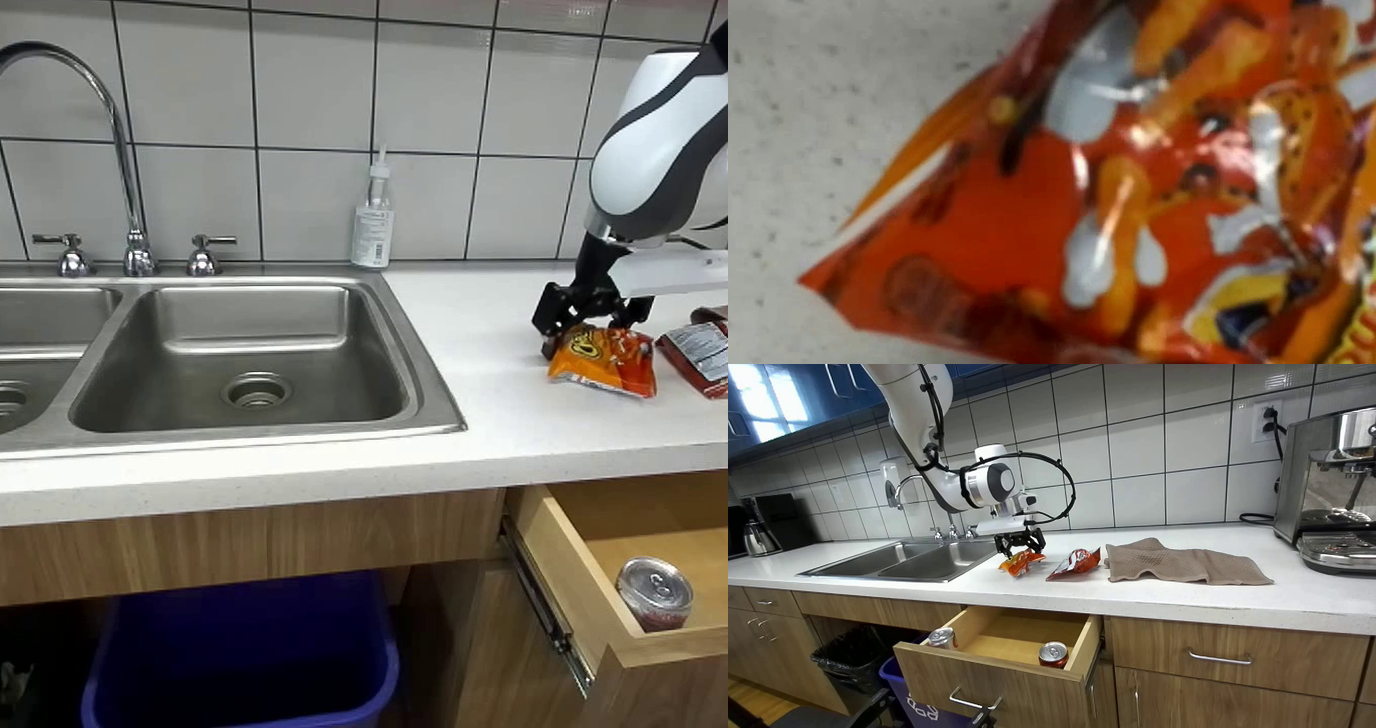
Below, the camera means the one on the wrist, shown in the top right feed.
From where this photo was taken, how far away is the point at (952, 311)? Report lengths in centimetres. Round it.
about 12 cm

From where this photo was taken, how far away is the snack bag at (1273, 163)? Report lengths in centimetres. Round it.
about 11 cm

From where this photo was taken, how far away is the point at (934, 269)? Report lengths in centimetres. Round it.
about 12 cm

